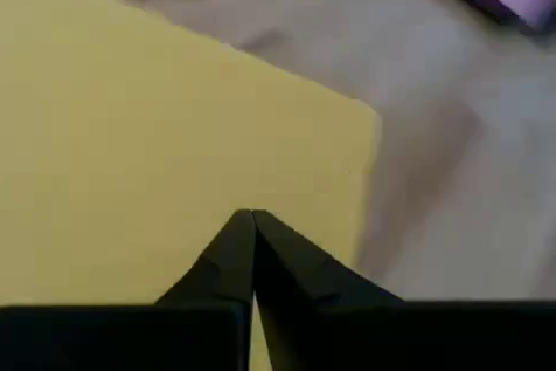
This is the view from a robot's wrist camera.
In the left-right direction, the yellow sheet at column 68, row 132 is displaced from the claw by 8.7 centimeters to the left.
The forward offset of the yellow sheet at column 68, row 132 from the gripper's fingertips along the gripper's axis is 8.5 centimeters.
